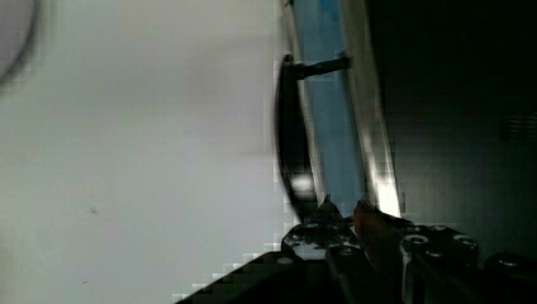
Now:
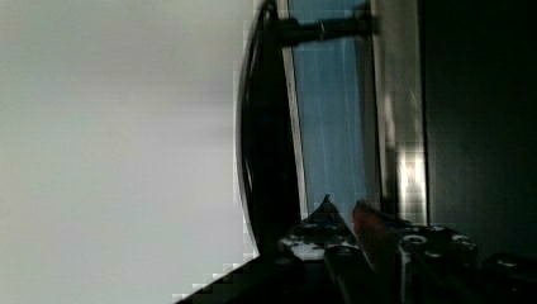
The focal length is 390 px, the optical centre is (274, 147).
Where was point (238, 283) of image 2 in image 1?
on the gripper
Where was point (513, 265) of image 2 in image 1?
on the gripper
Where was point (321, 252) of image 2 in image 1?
on the gripper
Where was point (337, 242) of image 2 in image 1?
on the gripper
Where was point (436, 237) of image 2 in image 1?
on the gripper
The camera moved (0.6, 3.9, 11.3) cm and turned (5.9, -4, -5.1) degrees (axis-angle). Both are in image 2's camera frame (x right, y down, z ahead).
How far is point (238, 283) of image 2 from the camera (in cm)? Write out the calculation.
Same point in image 1: it moves with the camera, so can't triangulate
Depth by eye ≈ 9.6 cm
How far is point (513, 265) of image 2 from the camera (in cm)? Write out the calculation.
Same point in image 1: it moves with the camera, so can't triangulate
Depth by eye ≈ 10.8 cm
